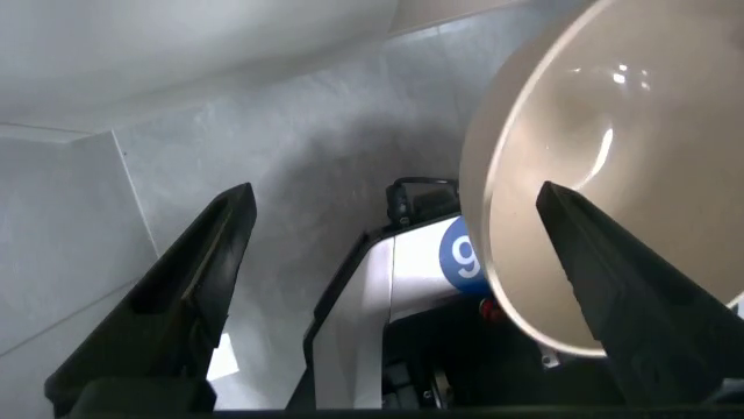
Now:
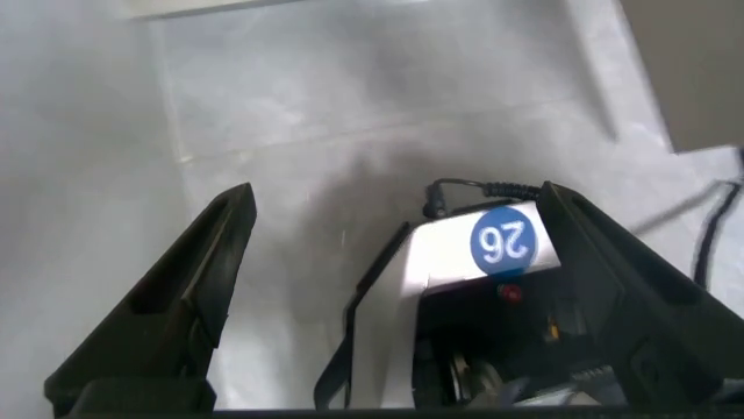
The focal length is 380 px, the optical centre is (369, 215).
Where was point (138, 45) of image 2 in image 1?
[81, 176]
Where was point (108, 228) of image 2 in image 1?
out of view
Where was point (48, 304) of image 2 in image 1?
out of view
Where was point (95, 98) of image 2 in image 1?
[33, 293]
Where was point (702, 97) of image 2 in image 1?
out of view
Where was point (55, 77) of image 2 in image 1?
out of view
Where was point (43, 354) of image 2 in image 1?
out of view
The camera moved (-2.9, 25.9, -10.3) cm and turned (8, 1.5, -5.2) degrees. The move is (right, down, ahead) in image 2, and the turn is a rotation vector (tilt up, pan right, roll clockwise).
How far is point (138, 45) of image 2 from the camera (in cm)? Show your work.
Same point in image 1: (81, 176)
Lens distortion: small
Corrected for the turn = (81, 176) rotated by (-8, -1.5, 5.2) degrees = (70, 202)
Shift in y = 202 − 45 = 157 px
Pixels from centre = 202 − 215 = -13 px
Depth = (focal length × move down − pixels from centre × move ahead) / shift = (380 × 25.9 − (-13) × (-10.3)) / 157 = (9842 − 133.9) / 157 = 9708.1 / 157 = 61.8 cm
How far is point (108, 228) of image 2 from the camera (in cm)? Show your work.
Same point in image 1: out of view, so can't triangulate
Depth by eye ≈ 46.8 cm
